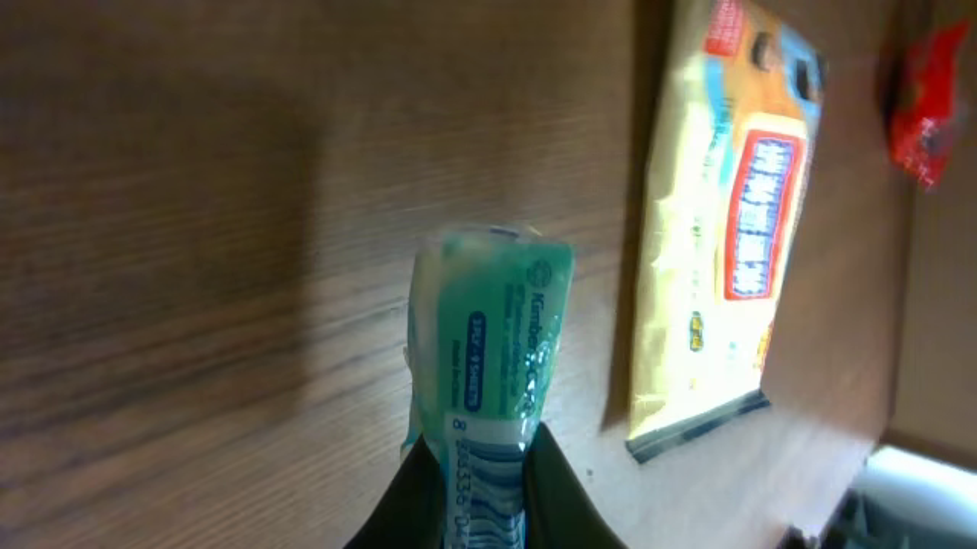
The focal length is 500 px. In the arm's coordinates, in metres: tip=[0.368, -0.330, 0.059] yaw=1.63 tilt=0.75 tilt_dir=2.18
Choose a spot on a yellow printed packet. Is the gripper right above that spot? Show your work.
Yellow printed packet: at (741, 93)
Going straight down, the gripper lands at: (341, 368)
Error right in the image ≈ 0.178 m
Error up in the image ≈ 0.107 m
Image right, in the arm's axes = (cos(yaw), sin(yaw)) = (cos(1.63), sin(1.63)) = (-0.059, 0.998)
Image up, in the arm's axes = (-sin(yaw), cos(yaw)) = (-0.998, -0.059)
Move = error right * image right + error up * image up = 0.178 * (-0.059, 0.998) + 0.107 * (-0.998, -0.059) = (-0.117, 0.171) m
New position = tip + move = (0.368, -0.330) + (-0.117, 0.171) = (0.251, -0.159) m
Length of the move = sqrt((-0.117)^2 + 0.171^2) = 0.207 m
Lined up (within 0.02 m)? 0.207 >= 0.02, so no
